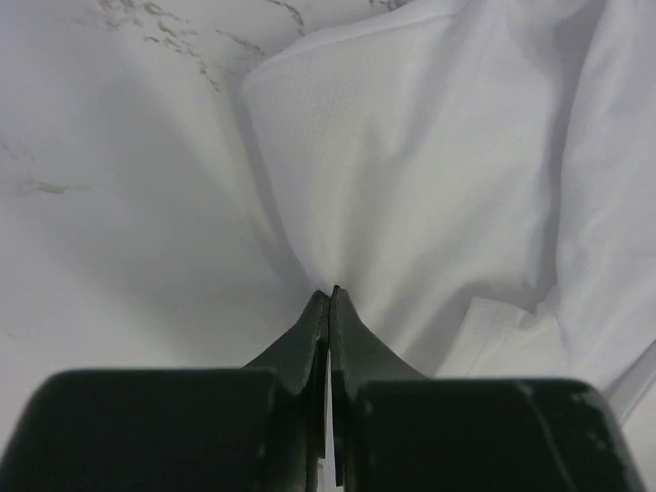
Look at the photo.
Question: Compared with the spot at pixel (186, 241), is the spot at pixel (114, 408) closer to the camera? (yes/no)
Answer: yes

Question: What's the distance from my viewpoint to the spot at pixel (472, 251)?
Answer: Somewhere near 15.4 cm.

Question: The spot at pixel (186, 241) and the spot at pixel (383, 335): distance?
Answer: About 8.1 cm apart.

